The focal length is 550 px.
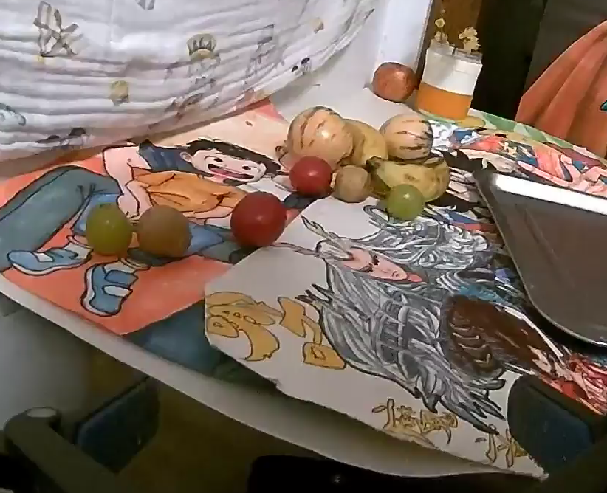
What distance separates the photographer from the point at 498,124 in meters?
0.780

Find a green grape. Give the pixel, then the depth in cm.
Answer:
(108, 229), 25.7 cm

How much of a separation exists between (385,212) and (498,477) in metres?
0.248

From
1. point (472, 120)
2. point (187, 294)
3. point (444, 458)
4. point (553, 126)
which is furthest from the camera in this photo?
point (553, 126)

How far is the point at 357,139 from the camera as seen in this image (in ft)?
1.466

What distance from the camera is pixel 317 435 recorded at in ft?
0.596

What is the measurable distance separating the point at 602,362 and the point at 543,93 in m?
0.840

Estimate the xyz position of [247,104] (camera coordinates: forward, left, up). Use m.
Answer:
(0.488, 0.052, 0.130)

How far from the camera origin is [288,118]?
604 millimetres

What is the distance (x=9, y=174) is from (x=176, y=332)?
160 mm

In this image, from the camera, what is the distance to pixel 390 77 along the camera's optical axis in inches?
30.74

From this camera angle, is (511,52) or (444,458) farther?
(511,52)

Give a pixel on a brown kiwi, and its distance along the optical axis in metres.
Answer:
(164, 231), 0.264 metres

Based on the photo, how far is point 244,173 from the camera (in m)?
0.410

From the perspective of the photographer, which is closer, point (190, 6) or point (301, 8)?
point (190, 6)

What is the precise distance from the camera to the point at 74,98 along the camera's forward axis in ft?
0.941

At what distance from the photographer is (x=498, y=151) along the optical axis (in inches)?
22.81

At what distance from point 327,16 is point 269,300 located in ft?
1.380

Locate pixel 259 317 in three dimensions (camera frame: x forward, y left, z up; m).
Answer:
(0.226, 0.018, -0.030)

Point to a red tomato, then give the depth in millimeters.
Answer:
[258,218], 291 millimeters
